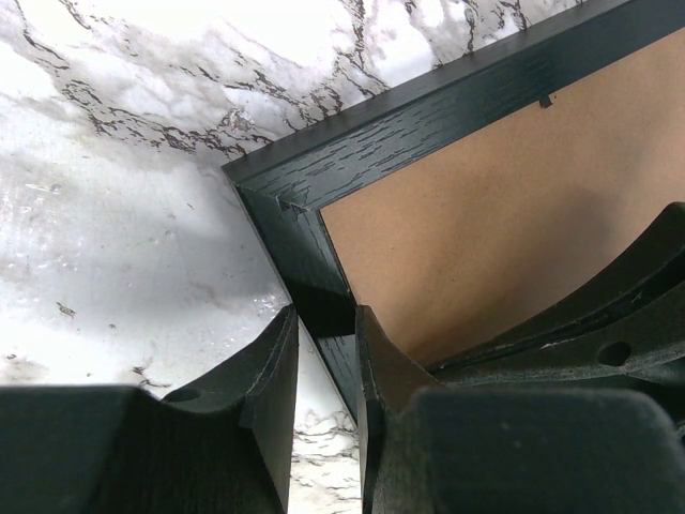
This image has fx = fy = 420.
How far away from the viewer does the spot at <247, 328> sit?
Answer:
About 16.3 cm.
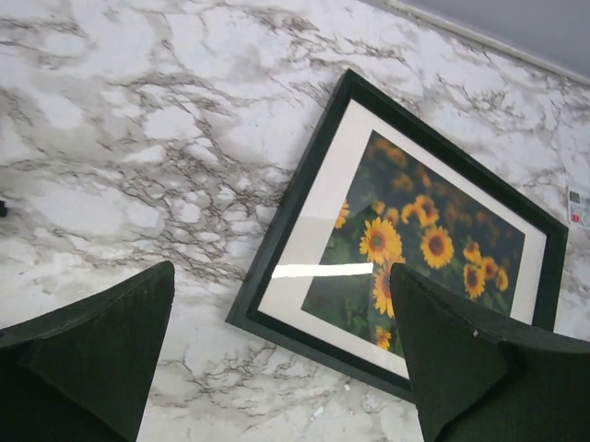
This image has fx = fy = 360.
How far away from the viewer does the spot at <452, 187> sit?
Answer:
About 51.6 cm.
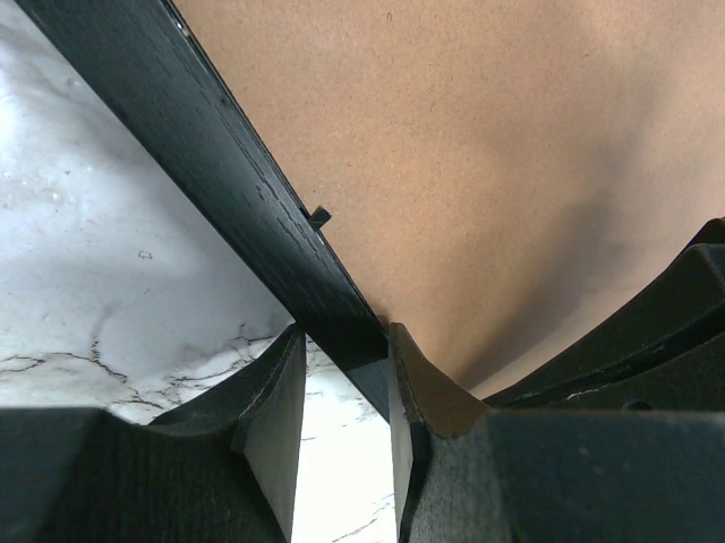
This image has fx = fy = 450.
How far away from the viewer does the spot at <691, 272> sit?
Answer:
About 13.3 cm.
